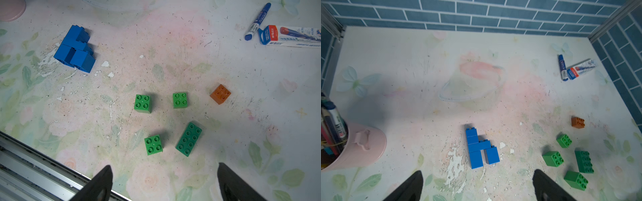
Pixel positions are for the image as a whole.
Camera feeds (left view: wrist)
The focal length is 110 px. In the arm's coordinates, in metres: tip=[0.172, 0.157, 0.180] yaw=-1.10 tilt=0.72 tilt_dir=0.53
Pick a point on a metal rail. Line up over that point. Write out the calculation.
Metal rail: at (34, 164)
Where the gripper would land: (166, 147)
Error right in the picture ≈ -0.307 m
Error up in the picture ≈ -0.040 m
Picture right, in the arm's axes = (cos(yaw), sin(yaw)) = (cos(-1.10), sin(-1.10)) = (0.454, -0.891)
Picture up, in the arm's axes = (-sin(yaw), cos(yaw)) = (0.891, 0.454)
Move = error right · picture right + error up · picture up = -0.307 · (0.454, -0.891) + (-0.040) · (0.891, 0.454) = (-0.175, 0.255) m
Goal = tip + move = (0.172, 0.157) + (-0.175, 0.255) = (-0.003, 0.412) m
Length of the move = √((-0.175)² + 0.255²) = 0.309 m
Lined up before moving (within 0.02 m)? 0.309 ≥ 0.02, so no
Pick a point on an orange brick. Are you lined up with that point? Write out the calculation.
Orange brick: at (220, 94)
Where the gripper would land: (166, 147)
Error right in the picture ≈ 0.126 m
Error up in the picture ≈ 0.112 m
Picture right, in the arm's axes = (cos(yaw), sin(yaw)) = (cos(-1.10), sin(-1.10)) = (0.454, -0.891)
Picture up, in the arm's axes = (-sin(yaw), cos(yaw)) = (0.891, 0.454)
Move = error right · picture right + error up · picture up = 0.126 · (0.454, -0.891) + 0.112 · (0.891, 0.454) = (0.157, -0.061) m
Goal = tip + move = (0.172, 0.157) + (0.157, -0.061) = (0.329, 0.096) m
Length of the move = √(0.157² + (-0.061)²) = 0.168 m
Lined up (within 0.02 m)? 0.168 ≥ 0.02, so no
